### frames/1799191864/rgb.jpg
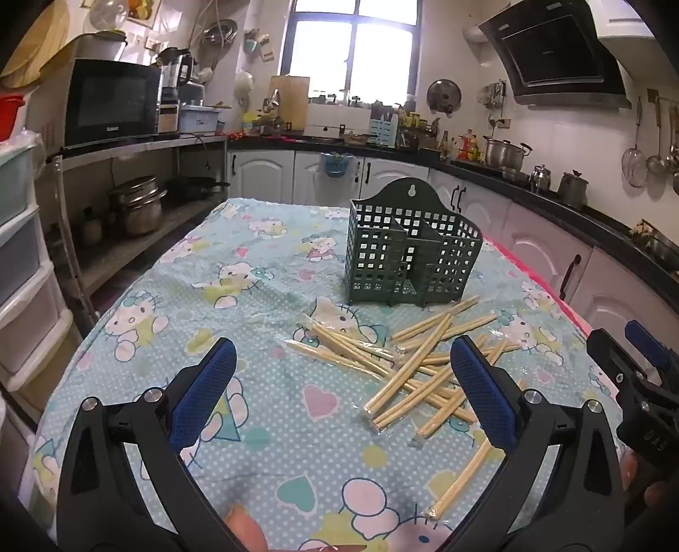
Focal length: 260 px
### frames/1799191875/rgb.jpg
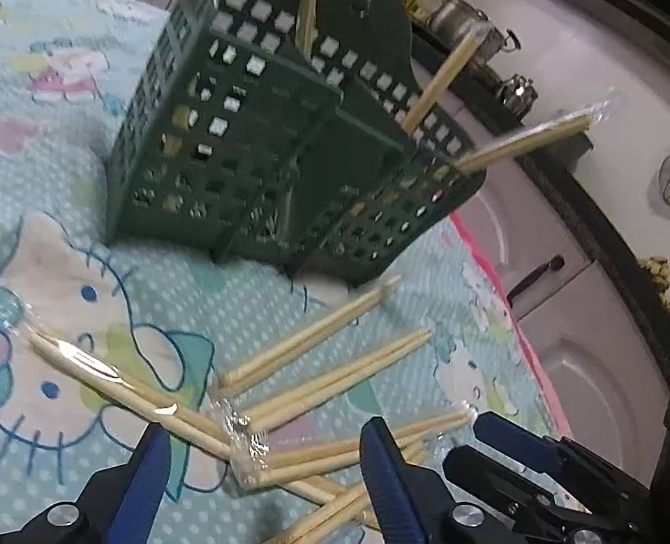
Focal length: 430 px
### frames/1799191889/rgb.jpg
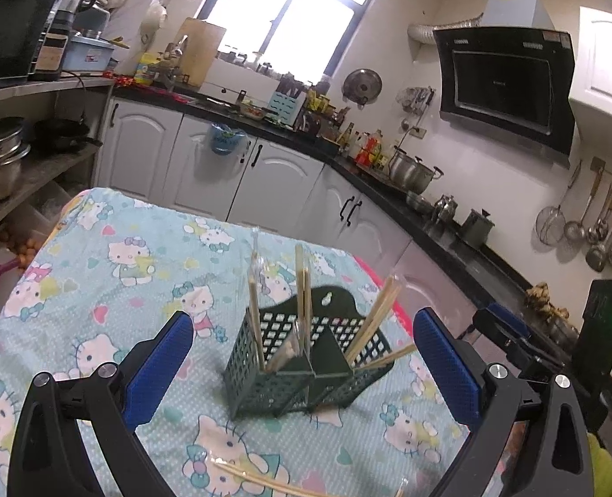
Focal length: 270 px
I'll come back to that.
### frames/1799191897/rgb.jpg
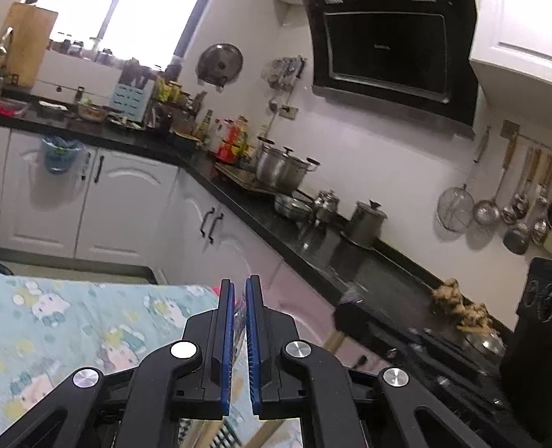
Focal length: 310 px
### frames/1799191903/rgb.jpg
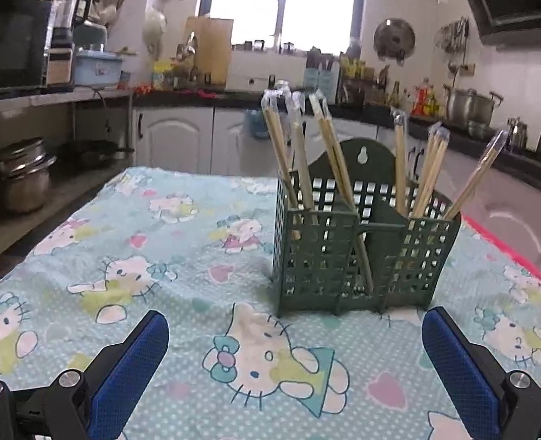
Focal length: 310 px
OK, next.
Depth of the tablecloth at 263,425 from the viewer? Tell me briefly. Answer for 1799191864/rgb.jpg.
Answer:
Around 6.9 inches.
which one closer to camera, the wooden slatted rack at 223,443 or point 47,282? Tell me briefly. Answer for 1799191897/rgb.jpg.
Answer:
Pretty sure it's the wooden slatted rack at 223,443.
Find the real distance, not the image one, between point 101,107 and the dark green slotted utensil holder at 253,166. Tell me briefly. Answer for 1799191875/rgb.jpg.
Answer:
About 5.5 inches.
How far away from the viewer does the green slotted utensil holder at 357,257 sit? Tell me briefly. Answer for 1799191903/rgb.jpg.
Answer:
Around 10.7 inches.
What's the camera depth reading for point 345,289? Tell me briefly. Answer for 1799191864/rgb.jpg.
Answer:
It's about 14.2 inches away.
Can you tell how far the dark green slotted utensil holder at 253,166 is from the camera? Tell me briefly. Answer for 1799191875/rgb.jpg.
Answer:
I'd say 7.1 inches.
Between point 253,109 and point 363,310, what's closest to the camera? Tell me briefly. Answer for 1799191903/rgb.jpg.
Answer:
Looks like point 363,310.
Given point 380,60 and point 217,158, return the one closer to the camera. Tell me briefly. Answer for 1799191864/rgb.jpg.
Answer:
It looks like point 217,158 is nearer.
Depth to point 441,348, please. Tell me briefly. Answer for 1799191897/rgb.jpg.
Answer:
6.5 inches or so.
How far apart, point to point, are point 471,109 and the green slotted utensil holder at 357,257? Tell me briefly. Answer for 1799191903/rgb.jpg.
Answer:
Close to 46.4 inches.
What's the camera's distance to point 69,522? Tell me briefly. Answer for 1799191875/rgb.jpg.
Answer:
Maybe 2.3 inches.
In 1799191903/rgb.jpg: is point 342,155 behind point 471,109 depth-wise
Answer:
no
